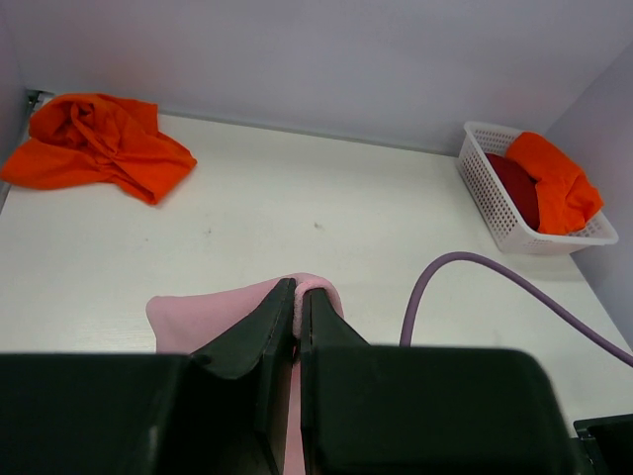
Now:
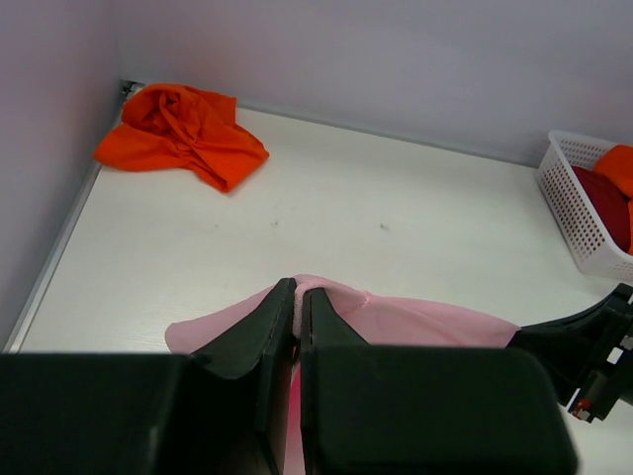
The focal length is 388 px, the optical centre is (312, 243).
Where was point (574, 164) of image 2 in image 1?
[488, 152]
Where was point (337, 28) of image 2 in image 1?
[255, 30]
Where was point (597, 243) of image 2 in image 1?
[512, 224]
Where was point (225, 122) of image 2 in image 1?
[146, 131]
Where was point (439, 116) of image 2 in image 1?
[363, 112]
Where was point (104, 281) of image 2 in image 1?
[25, 311]
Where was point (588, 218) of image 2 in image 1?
[503, 201]
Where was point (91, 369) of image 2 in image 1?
on the gripper
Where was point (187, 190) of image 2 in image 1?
[111, 205]
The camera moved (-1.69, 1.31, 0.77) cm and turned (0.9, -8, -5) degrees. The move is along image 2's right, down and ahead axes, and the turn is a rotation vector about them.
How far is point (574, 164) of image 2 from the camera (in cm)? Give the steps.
In image 1: (488, 152)
Lens distortion: small
Corrected for the turn = (488, 152) rotated by (-0.9, 8, 5) degrees = (565, 171)
Disparity in x = 565 − 574 = -9 px, too small to triangulate
Depth ≈ 87.5 cm
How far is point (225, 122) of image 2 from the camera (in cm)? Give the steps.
In image 1: (146, 131)
Lens distortion: small
Corrected for the turn = (146, 131) rotated by (-0.9, 8, 5) degrees = (217, 131)
Disparity in y = 131 − 122 = 9 px, too small to triangulate
Depth ≈ 70.7 cm
